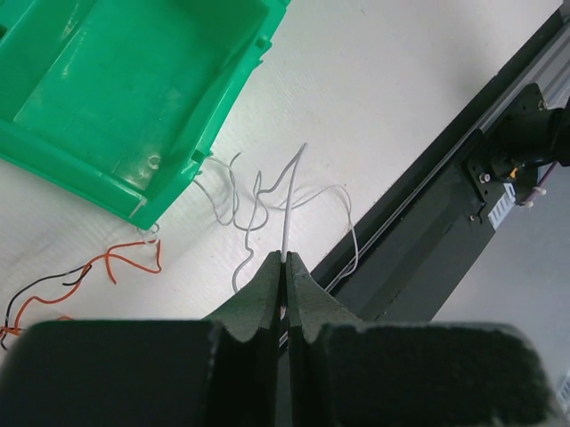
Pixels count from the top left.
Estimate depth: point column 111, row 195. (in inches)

9.1 inches.

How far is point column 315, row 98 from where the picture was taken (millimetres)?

344 millimetres.

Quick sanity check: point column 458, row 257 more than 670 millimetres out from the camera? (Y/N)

N.

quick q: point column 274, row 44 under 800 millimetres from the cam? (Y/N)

Y.

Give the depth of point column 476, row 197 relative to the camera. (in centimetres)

45.9 centimetres.

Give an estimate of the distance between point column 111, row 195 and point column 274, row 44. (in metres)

0.201 metres.

